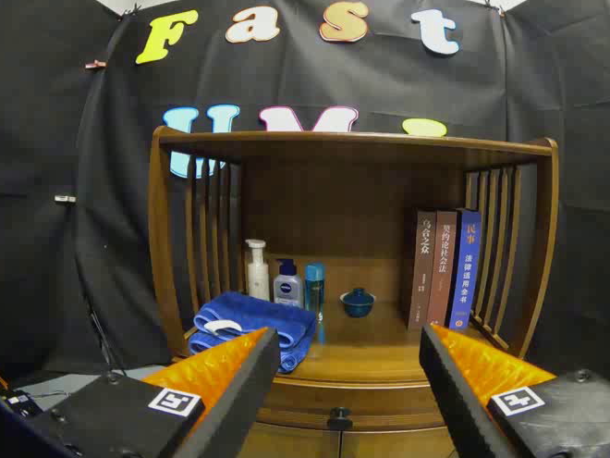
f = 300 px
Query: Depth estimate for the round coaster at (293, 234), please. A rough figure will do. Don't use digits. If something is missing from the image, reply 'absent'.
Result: absent
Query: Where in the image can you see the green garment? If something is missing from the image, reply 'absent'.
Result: absent
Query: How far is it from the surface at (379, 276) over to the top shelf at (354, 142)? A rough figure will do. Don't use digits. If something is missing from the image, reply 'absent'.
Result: seventeen inches
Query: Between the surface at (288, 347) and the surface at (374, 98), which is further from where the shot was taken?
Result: the surface at (374, 98)
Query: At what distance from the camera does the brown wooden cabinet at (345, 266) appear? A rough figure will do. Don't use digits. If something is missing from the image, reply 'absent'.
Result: twenty-seven inches
